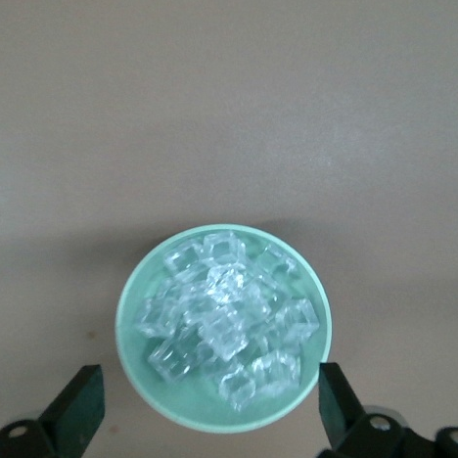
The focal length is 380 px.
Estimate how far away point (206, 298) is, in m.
0.251
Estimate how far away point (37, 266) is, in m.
0.288
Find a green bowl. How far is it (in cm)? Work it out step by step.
Pixel: (191, 403)
Edge pixels: (176, 422), (270, 234)
Apparent size = √((270 - 176)² + (422 - 234)²) = 210 px
Actual size ≈ 13.5 cm
Distance = focal length × actual size / apparent size = 380 × 13.5 / 210 = 24.4 cm
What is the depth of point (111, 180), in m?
0.281
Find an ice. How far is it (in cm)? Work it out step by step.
Pixel: (276, 372)
Edge pixels: (255, 382), (299, 362)
Apparent size = √((299 - 255)² + (382 - 362)²) = 48 px
Actual size ≈ 3.4 cm
Distance = focal length × actual size / apparent size = 380 × 3.4 / 48 = 26.9 cm
